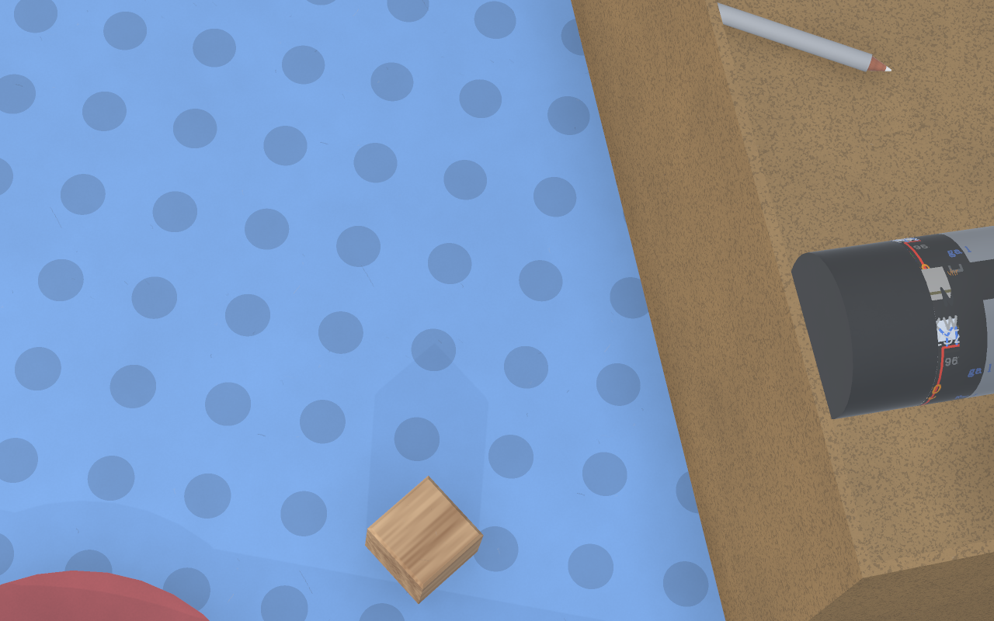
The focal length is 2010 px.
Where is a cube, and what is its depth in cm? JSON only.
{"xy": [423, 539], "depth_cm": 91.1}
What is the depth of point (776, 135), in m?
1.034
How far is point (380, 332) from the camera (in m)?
0.982
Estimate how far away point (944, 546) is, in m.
0.969
